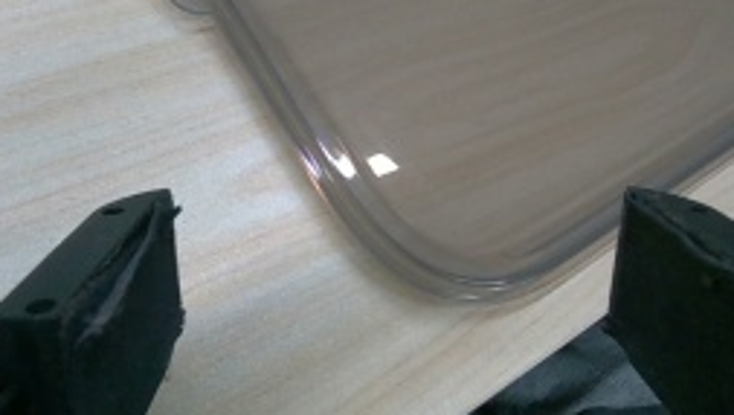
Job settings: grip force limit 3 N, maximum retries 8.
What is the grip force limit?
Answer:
The grip force limit is 3 N.
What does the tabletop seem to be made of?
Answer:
It seems to be made of light wood or a wood-look laminate.
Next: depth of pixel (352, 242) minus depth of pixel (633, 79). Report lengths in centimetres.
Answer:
-5.6
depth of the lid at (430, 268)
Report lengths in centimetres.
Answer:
14.9
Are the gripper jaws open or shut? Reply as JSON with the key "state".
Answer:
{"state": "open"}
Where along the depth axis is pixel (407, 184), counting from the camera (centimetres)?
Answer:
15.6
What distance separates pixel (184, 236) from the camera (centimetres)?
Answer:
13.2
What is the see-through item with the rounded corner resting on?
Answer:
It is resting on a light wood-grain surface.
